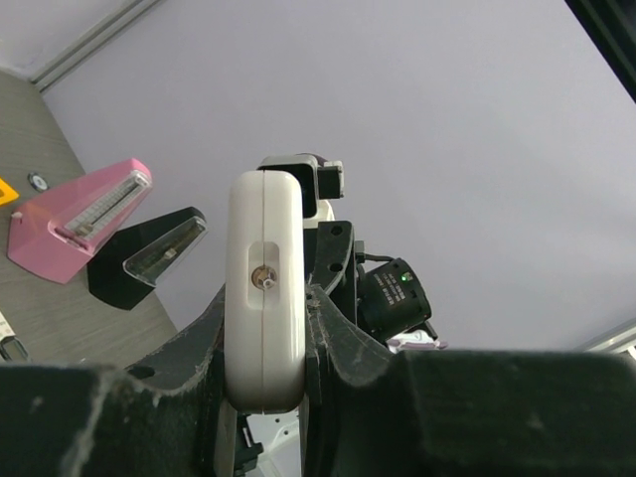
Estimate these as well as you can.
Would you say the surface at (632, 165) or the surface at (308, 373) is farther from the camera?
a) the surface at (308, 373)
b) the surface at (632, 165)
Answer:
b
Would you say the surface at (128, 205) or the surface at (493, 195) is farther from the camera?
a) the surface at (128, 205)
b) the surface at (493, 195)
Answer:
b
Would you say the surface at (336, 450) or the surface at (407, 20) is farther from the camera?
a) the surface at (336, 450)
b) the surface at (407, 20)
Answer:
b
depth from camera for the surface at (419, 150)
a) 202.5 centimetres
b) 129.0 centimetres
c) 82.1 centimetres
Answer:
c
